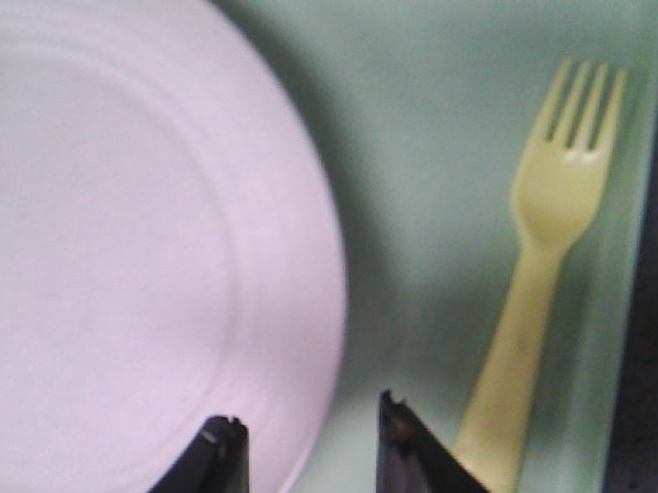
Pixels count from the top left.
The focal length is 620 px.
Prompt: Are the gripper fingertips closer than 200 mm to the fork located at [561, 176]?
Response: Yes

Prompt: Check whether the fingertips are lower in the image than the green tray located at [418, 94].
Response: Yes

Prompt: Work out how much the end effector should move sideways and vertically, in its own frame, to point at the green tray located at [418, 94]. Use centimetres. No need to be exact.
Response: Right by 4 cm, up by 6 cm

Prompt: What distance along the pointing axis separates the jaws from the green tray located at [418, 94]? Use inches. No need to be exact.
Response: 5 in

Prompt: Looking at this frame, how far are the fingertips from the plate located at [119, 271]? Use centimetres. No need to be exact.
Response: 13 cm

